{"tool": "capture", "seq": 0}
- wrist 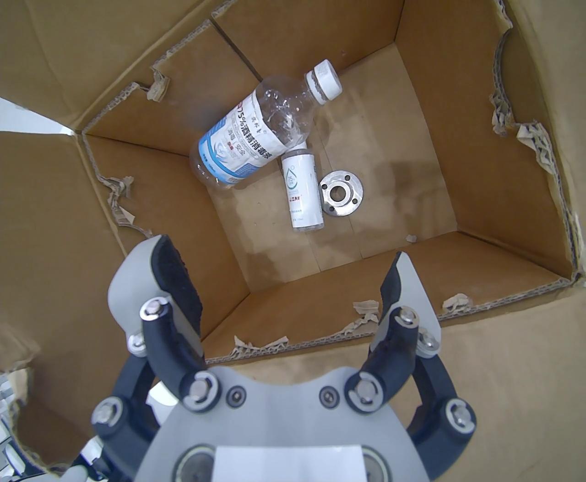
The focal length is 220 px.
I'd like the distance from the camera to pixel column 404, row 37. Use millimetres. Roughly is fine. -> 207
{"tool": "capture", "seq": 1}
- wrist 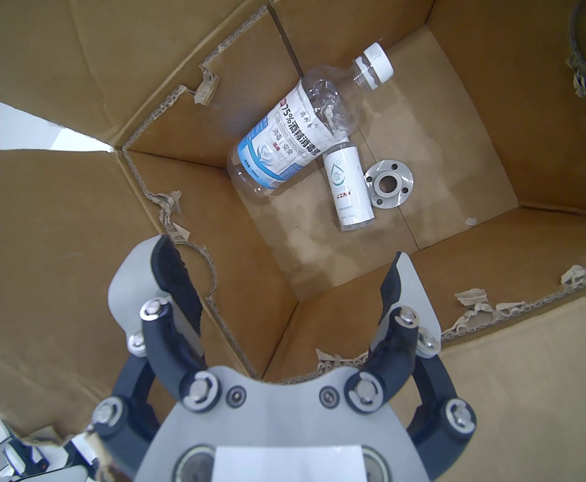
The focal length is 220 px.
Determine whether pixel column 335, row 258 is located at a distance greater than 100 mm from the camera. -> Yep
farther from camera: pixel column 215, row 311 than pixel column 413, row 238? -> Nope
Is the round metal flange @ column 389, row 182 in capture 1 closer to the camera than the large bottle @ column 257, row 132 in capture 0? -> Nope
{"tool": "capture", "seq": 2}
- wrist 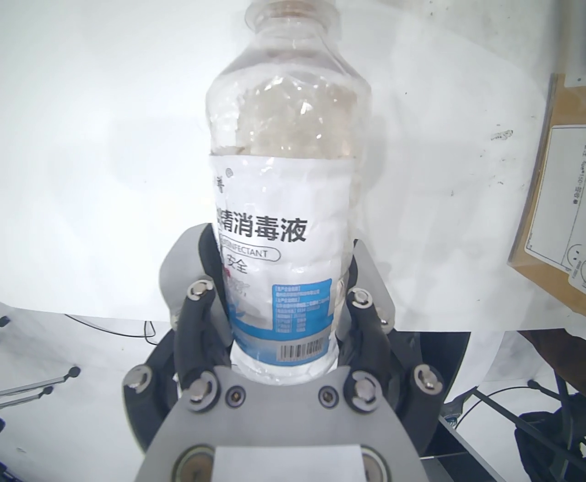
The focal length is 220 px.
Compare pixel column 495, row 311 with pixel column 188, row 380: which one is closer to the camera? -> pixel column 188, row 380
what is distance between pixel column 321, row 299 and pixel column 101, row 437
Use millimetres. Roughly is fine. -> 2524
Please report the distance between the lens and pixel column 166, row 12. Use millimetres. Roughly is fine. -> 93
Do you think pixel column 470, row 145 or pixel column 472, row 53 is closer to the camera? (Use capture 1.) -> pixel column 472, row 53
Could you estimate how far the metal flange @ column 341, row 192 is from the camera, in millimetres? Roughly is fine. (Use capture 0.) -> 272
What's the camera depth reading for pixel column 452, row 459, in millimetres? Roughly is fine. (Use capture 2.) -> 437
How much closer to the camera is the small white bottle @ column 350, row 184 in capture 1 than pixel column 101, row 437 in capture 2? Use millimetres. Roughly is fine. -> 1282
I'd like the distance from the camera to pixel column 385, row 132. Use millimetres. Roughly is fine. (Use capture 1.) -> 251
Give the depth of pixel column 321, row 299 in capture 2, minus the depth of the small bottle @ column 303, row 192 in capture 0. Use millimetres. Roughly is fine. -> -160
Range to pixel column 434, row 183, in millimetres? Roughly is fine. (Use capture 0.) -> 247
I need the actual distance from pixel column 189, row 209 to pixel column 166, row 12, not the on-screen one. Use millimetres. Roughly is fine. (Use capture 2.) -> 97
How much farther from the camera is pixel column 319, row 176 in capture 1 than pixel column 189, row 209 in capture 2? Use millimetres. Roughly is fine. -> 147
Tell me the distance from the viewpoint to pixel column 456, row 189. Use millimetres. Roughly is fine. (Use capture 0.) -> 226
